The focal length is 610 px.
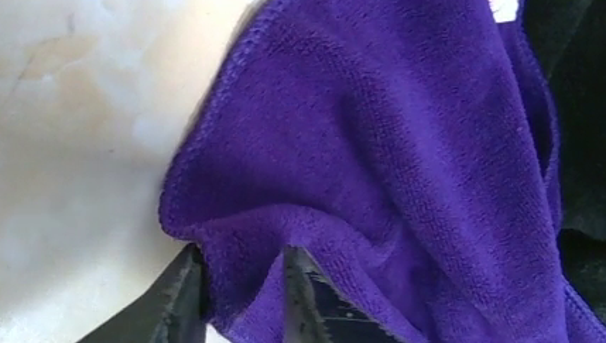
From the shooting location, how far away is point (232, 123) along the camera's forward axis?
16.7cm

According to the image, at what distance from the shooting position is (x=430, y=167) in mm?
194

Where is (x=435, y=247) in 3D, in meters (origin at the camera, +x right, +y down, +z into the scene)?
(0.043, 0.025, 0.207)

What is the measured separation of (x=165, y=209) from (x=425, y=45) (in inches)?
3.77

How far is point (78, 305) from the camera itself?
0.147 metres

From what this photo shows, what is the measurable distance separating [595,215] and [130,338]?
0.203 meters

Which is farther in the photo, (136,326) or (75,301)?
(75,301)

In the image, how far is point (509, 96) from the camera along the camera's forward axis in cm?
20.4

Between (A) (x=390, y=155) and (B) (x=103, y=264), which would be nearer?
(B) (x=103, y=264)

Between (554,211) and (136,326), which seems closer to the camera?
(136,326)

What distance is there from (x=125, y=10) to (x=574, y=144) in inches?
7.03

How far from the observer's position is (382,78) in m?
0.184

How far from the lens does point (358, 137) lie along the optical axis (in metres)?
0.191

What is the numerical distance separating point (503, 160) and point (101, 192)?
13.0 centimetres

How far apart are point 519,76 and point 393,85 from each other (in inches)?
2.88

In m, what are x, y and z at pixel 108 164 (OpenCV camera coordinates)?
(-0.048, -0.002, 0.145)

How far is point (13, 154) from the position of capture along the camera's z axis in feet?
0.417

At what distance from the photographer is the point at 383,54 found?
189mm

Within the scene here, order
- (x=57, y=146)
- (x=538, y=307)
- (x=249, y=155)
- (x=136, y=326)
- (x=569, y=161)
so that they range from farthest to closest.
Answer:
(x=569, y=161), (x=538, y=307), (x=249, y=155), (x=57, y=146), (x=136, y=326)

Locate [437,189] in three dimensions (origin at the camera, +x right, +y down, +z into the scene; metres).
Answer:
(0.041, 0.006, 0.196)

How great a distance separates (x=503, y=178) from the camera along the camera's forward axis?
0.207 m

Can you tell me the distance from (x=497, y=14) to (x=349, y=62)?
0.080 meters

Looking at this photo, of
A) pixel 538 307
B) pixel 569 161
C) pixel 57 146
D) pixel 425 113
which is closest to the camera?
pixel 57 146
